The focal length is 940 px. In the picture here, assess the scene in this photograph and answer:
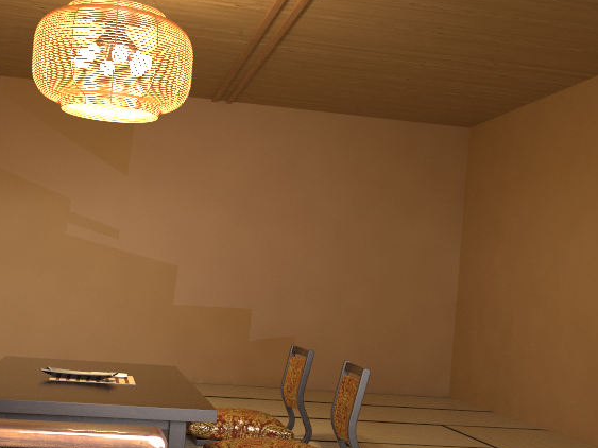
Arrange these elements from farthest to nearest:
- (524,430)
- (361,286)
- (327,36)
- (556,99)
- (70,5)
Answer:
(361,286) → (556,99) → (524,430) → (327,36) → (70,5)

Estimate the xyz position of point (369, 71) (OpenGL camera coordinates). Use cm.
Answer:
(51, 110, -700)

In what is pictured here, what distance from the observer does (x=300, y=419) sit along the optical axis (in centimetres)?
628

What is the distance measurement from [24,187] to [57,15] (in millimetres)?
3741

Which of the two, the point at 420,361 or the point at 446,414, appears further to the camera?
the point at 420,361

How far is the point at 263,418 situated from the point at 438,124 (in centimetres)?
448

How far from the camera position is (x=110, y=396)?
3841 mm

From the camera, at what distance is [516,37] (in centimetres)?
591

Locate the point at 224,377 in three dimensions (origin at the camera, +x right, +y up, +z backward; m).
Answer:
(-0.66, -1.36, -8.25)

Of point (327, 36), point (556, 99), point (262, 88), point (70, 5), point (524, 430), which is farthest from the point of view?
point (262, 88)

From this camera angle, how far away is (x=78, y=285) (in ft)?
26.3

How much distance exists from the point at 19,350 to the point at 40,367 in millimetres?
3239

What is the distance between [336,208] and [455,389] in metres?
1.97

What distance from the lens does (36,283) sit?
796 cm

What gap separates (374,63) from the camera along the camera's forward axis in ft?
22.1

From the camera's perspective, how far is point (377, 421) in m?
6.47

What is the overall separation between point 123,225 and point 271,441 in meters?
4.28

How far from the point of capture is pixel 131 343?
8.09 meters

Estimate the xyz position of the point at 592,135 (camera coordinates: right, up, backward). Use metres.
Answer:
(2.02, 0.60, -6.65)

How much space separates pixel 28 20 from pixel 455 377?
481 centimetres

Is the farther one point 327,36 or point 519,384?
point 519,384

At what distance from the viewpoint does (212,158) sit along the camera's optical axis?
834cm

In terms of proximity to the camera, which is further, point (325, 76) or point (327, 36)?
point (325, 76)
